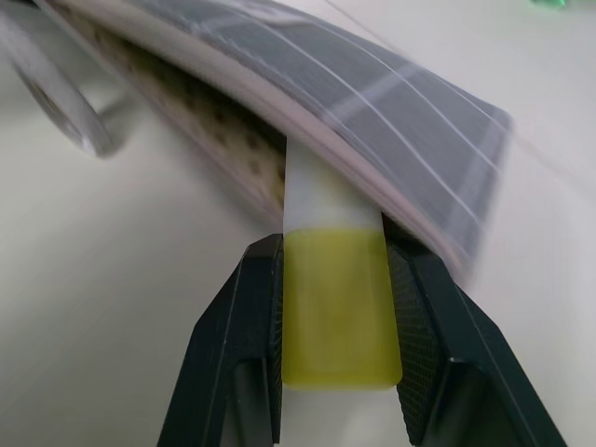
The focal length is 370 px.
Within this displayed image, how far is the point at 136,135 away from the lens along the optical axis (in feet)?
0.529

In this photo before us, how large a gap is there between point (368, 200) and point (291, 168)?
21mm

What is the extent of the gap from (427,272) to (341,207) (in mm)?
26

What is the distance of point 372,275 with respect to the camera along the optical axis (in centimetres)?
8.2

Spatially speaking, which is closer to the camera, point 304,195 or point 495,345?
point 495,345

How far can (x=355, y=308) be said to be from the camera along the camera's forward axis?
0.079 metres

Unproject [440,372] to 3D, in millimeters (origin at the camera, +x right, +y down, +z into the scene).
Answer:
(24, 25, 60)

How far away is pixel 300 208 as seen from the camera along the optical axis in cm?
9.1

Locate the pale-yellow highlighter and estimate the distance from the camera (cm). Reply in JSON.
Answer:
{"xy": [337, 316], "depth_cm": 7.8}

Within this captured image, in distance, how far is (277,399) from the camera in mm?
69

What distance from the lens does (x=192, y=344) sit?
6.2cm

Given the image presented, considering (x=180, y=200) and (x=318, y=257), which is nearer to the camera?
(x=318, y=257)

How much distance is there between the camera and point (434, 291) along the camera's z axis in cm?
6.9

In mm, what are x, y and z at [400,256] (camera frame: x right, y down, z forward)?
(23, 7, 79)

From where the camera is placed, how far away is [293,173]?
95mm

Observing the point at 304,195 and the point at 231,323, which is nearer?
the point at 231,323
